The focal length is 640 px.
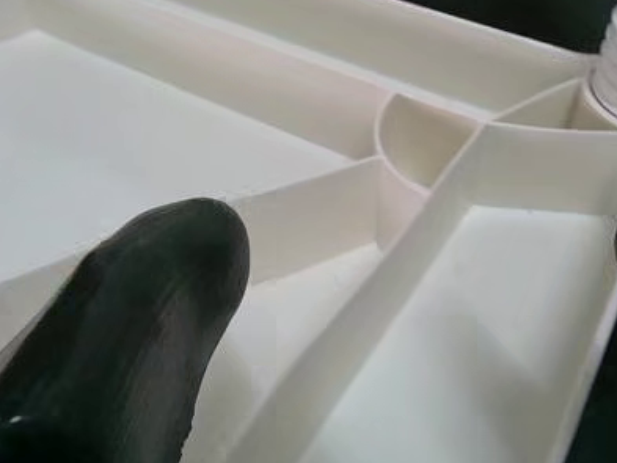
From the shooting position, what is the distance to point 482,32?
223 millimetres

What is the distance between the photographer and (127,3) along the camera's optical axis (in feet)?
0.847

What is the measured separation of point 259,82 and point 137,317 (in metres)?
0.185

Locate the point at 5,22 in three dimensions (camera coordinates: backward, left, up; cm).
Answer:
(-28.6, 13.0, 9.0)

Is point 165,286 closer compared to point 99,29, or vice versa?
point 165,286

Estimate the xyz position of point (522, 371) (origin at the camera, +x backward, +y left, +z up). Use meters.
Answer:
(-0.156, -0.053, -0.035)

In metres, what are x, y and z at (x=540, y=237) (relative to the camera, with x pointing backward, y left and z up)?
(-0.187, -0.070, -0.002)

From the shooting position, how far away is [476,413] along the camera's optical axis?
0.489 feet

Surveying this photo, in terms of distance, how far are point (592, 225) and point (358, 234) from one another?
7.2cm

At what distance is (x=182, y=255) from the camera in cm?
8.1

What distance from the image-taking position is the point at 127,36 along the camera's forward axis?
26.7cm

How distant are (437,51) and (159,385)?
196mm

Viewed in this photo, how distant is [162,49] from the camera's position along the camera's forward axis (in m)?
0.261

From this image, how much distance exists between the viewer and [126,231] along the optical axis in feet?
0.276

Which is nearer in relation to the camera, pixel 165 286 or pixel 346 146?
pixel 165 286

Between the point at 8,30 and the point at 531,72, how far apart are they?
8.71 inches

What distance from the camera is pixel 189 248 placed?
0.274 ft

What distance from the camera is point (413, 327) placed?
168 mm

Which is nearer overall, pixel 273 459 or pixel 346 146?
pixel 273 459

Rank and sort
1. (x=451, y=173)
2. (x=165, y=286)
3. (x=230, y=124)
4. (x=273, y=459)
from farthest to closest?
1. (x=230, y=124)
2. (x=451, y=173)
3. (x=273, y=459)
4. (x=165, y=286)

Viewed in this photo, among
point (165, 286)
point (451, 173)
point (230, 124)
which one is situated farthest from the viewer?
point (230, 124)

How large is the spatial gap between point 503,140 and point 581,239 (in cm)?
3.8

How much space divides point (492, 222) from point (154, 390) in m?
0.143
